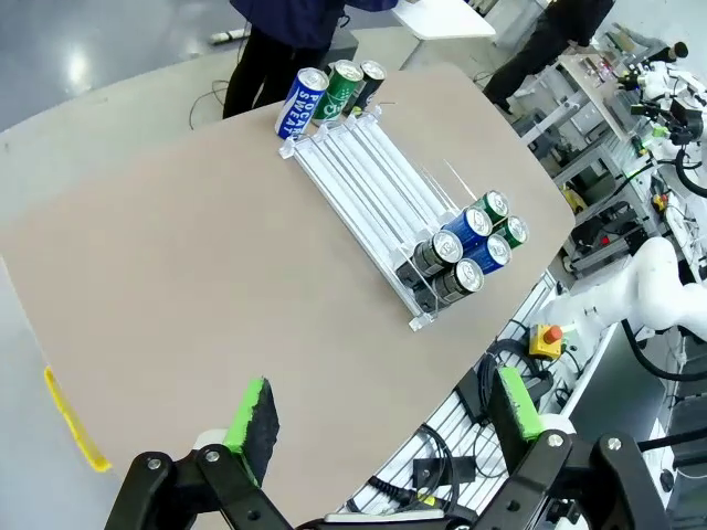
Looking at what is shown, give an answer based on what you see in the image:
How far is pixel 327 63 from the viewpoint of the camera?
1.653m

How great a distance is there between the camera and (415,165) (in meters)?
0.792

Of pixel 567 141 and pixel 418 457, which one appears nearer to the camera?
pixel 418 457

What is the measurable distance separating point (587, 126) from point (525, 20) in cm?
114.8

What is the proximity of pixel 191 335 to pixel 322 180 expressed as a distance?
333 millimetres

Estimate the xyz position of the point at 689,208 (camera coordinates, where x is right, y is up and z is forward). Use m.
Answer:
(2.384, 0.439, 2.084)

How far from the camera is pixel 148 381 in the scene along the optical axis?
446 millimetres

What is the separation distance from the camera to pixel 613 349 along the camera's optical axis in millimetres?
1011

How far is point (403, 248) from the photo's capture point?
686 millimetres

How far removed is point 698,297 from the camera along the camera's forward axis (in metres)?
0.668

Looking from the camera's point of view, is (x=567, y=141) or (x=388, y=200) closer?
(x=388, y=200)

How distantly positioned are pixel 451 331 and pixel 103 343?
0.545m

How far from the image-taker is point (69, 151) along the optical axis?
4.364 feet

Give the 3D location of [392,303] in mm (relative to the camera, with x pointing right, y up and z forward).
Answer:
(64, -53, 645)

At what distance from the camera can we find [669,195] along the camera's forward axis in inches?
80.28

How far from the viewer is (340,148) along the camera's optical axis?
710 mm

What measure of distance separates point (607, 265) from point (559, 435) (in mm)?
2751

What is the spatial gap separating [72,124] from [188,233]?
1431mm

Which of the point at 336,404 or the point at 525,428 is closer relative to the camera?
the point at 525,428

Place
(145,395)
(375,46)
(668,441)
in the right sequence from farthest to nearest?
1. (375,46)
2. (668,441)
3. (145,395)

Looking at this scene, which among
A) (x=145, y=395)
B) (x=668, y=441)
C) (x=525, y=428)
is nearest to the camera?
(x=525, y=428)

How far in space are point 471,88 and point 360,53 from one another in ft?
5.419

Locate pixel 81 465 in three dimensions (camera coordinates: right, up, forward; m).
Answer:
(-0.857, -0.616, 0.946)
